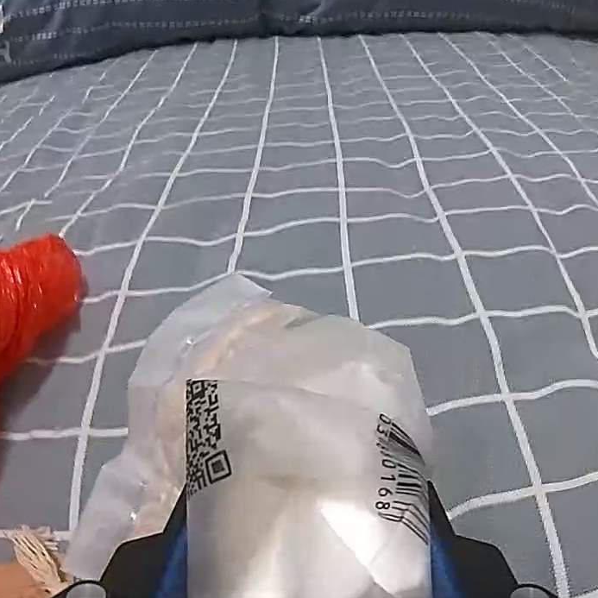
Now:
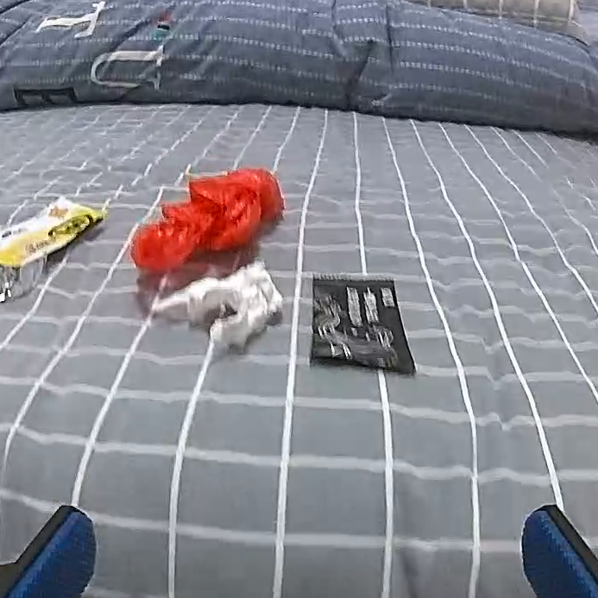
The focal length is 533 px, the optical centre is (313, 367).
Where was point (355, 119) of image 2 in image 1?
[276, 48]
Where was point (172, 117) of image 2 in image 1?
[21, 99]
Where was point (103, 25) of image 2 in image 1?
out of view
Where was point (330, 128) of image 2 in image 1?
[234, 71]
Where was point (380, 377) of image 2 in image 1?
out of view
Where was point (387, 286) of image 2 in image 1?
hidden
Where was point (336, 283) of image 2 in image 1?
hidden
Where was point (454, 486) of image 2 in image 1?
out of view
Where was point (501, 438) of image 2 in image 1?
out of view
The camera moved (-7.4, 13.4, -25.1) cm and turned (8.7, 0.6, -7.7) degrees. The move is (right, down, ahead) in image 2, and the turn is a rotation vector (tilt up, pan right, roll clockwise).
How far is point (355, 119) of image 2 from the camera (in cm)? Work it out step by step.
Same point in image 1: (276, 48)
Lens distortion: too large to triangulate
Depth ~ 82.1 cm
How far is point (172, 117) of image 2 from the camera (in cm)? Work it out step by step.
Same point in image 1: (21, 99)
Lens distortion: too large to triangulate
Depth ~ 78.8 cm
